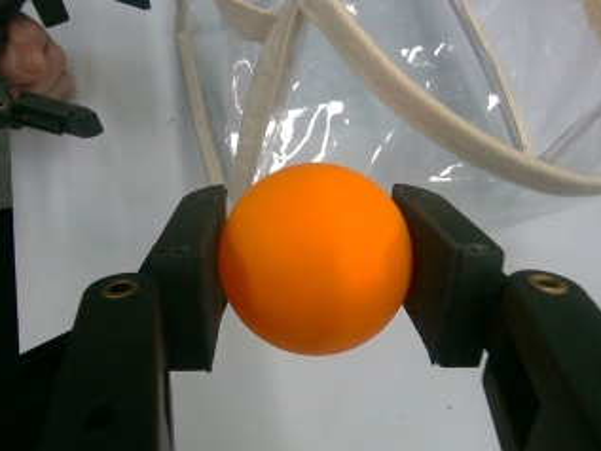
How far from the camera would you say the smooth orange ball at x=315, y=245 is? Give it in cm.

8.5cm

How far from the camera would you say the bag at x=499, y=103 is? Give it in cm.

32.9cm

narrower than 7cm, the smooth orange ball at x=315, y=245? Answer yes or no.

yes

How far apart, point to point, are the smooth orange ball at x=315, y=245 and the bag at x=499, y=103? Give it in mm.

314mm

